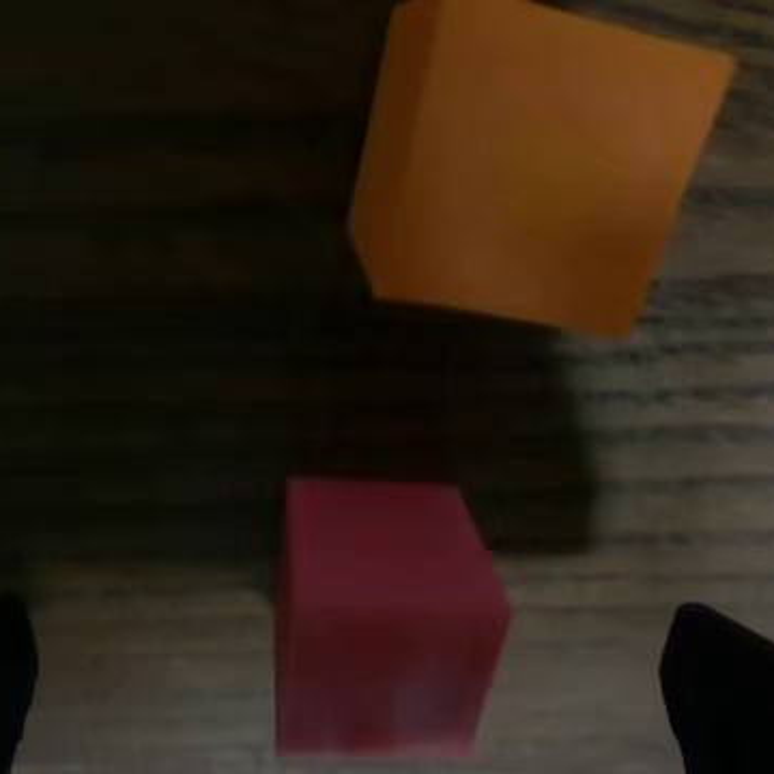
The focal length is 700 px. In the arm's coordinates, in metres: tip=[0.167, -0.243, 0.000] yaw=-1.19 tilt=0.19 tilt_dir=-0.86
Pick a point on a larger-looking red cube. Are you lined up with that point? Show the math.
Larger-looking red cube: at (394, 613)
Where the gripper would land: (341, 646)
Error right in the picture ≈ 0.004 m
Error up in the picture ≈ 0.019 m
Picture right, in the arm's axes = (cos(yaw), sin(yaw)) = (cos(-1.19), sin(-1.19)) = (0.372, -0.928)
Picture up, in the arm's axes = (-sin(yaw), cos(yaw)) = (0.928, 0.372)
Move = error right × picture right + error up × picture up = 0.004 × (0.372, -0.928) + 0.019 × (0.928, 0.372) = (0.019, 0.003) m
Target = tip + move = (0.167, -0.243) + (0.019, 0.003) = (0.186, -0.240) m
Length of the move = √(0.019² + 0.003²) = 0.019 m
Lined up (within 0.02 m)? 0.019 < 0.02, so yes
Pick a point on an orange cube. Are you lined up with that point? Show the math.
Orange cube: at (549, 108)
Where the gripper would land: (341, 646)
Error right in the picture ≈ 0.015 m
Error up in the picture ≈ 0.069 m
Picture right, in the arm's axes = (cos(yaw), sin(yaw)) = (cos(-1.19), sin(-1.19)) = (0.372, -0.928)
Picture up, in the arm's axes = (-sin(yaw), cos(yaw)) = (0.928, 0.372)
Move = error right × picture right + error up × picture up = 0.015 × (0.372, -0.928) + 0.069 × (0.928, 0.372) = (0.070, 0.012) m
Target = tip + move = (0.167, -0.243) + (0.070, 0.012) = (0.237, -0.231) m
Length of the move = √(0.070² + 0.012²) = 0.071 m
Lined up (within 0.02 m)? 0.071 ≥ 0.02, so no
